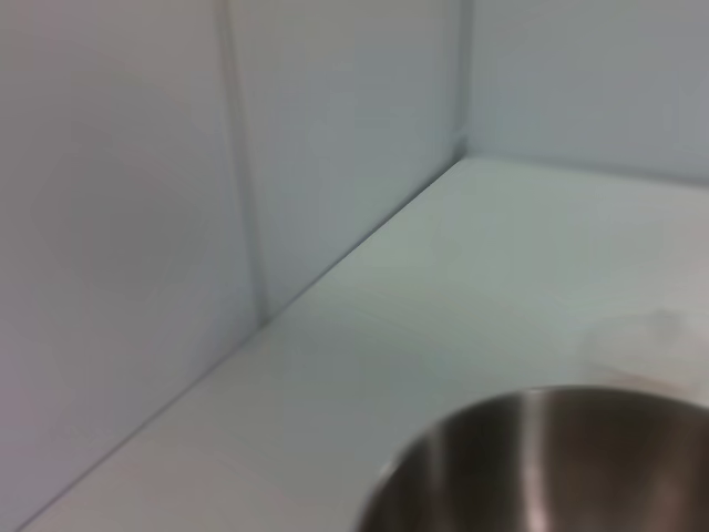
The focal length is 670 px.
Q1. the depth at point <85, 335>, in mm?
A1. Approximately 436 mm

Q2. Distance of point <623, 136> from camera < 330 mm? True or false?
A2. False

Q3. Point <583, 377> is how far from point <155, 143>, in mm?
A3. Approximately 347 mm

Q4. What's the camera's distance to point <583, 377>, in mm?
A4. Approximately 502 mm

Q5. Which is the far one, point <388, 169> or point <88, 487>?
A5. Point <388, 169>

